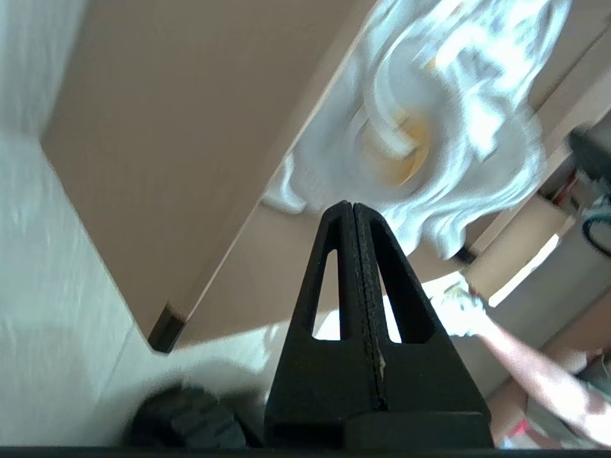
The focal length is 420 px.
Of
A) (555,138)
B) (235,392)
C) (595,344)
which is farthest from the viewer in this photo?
(595,344)

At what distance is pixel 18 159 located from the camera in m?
0.195

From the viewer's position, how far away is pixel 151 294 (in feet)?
0.456

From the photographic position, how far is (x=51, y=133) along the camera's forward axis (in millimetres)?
189

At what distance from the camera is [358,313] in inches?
3.40

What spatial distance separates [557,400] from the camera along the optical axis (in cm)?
99.6

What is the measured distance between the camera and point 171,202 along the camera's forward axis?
139mm

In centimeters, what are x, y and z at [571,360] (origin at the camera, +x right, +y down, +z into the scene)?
(66.3, 32.9, 100.8)

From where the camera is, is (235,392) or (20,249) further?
(235,392)

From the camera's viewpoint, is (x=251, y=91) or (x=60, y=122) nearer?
(x=251, y=91)

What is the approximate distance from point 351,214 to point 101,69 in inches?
4.85

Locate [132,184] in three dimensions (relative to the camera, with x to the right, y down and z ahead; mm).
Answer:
(-63, -16, 153)

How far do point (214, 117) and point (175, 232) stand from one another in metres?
0.038

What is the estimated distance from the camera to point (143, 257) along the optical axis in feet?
0.469

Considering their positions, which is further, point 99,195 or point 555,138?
point 555,138

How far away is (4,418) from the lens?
30.5cm

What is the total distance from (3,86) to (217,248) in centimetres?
12.5

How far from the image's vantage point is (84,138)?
17.2cm

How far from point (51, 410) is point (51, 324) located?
4.37 inches

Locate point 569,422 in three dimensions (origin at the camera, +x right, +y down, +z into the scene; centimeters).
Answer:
(65.8, 48.2, 100.7)

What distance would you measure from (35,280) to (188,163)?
171 mm

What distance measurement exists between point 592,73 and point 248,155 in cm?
38.1

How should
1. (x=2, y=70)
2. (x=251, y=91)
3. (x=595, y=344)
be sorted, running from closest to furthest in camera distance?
(x=251, y=91), (x=2, y=70), (x=595, y=344)
